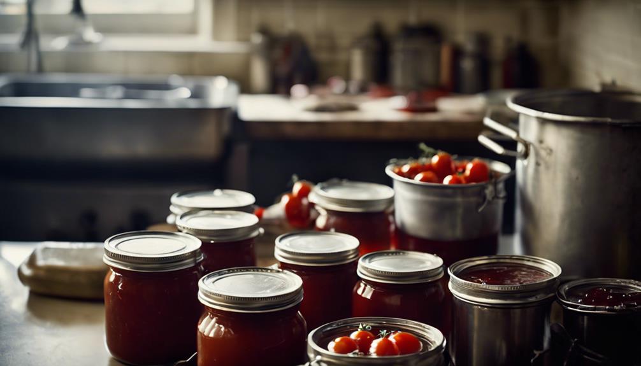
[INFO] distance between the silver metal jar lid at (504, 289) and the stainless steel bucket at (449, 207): 20.2 centimeters
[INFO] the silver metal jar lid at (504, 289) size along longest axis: 8.9 centimeters
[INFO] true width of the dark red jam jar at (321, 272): 8.3 centimeters
